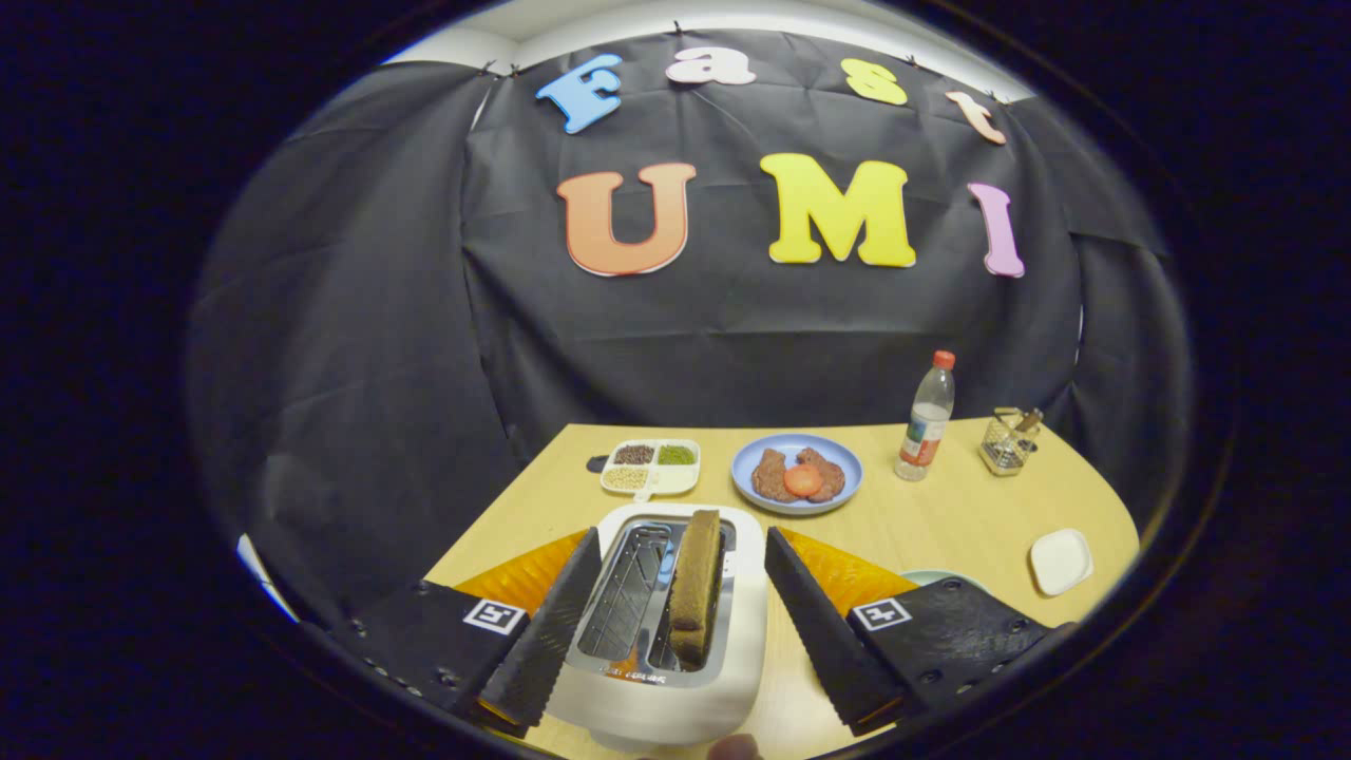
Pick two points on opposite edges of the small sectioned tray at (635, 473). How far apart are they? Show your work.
Physical span ~ 16.1 cm
Opposite edges: (602, 470), (699, 470)
Span in pixels = 699 - 602 = 97 px
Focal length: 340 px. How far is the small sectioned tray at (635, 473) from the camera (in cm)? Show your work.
Depth = focal length * physical span / span in pixels = 340 * 16.1 / 97 = 56.4 cm
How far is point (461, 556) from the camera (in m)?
0.331
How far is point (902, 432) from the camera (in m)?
0.612
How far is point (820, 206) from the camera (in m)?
0.614
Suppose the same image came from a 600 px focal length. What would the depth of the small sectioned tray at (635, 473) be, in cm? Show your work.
Depth = focal length * physical span / span in pixels = 600 * 16.1 / 97 = 99.6 cm
